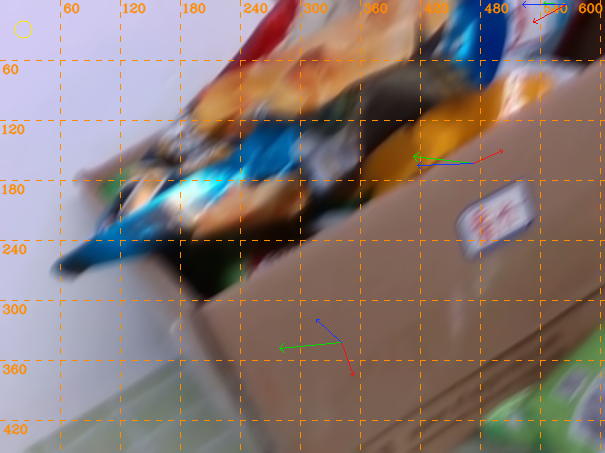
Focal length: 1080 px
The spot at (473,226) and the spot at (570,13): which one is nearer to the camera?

The spot at (473,226)

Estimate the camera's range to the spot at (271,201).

51.9 centimetres

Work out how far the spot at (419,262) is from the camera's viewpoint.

50.0 centimetres

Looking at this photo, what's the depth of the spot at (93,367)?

72.1 centimetres

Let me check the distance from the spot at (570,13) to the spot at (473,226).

16.0 centimetres

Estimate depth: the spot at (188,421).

67.6 centimetres

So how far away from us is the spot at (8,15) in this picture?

62.7 centimetres

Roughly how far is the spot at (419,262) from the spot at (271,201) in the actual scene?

7.7 centimetres

